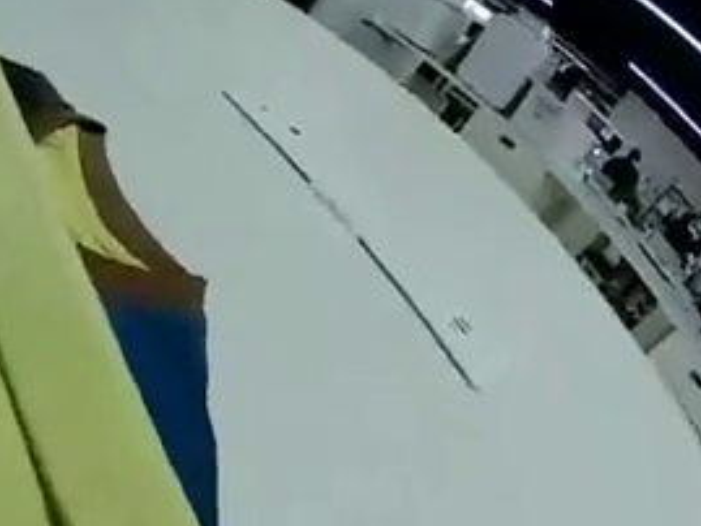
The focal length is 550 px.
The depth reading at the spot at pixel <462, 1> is 2.94 meters.
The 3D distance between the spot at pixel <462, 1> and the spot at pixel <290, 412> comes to 3.26 meters.
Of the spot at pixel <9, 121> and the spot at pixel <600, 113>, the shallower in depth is the spot at pixel <9, 121>.
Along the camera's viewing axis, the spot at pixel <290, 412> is 0.20 meters out.
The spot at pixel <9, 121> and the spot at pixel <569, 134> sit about 2.20 meters from each other.
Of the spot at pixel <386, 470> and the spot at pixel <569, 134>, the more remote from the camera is the spot at pixel <569, 134>.
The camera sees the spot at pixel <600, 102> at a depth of 5.48 meters.
